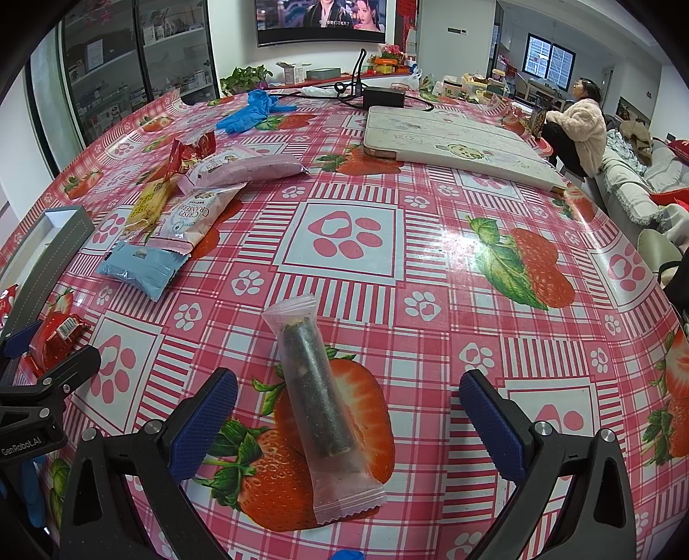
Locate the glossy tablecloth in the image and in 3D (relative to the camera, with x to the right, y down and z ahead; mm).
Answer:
(457, 235), at (74, -40, 165)

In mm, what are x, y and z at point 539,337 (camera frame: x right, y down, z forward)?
(109, 25, 120)

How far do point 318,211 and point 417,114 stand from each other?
0.885 feet

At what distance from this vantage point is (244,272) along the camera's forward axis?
146 mm

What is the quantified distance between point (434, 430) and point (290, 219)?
15.3cm

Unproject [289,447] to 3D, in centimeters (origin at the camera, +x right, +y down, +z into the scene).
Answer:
(-2.4, 6.2, 9.4)

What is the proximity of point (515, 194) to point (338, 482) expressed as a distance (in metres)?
0.27

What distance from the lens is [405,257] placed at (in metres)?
0.15

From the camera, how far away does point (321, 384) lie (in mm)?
95

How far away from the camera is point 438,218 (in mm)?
175

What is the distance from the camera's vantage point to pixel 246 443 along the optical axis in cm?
9.4

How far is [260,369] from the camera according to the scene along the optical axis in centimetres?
11.4

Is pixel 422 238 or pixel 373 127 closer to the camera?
pixel 422 238

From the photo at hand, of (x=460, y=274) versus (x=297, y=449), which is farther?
(x=460, y=274)

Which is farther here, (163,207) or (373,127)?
(373,127)

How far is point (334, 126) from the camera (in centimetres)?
28.8

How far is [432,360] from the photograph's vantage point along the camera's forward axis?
0.12 metres

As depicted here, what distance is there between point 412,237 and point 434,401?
10.1cm
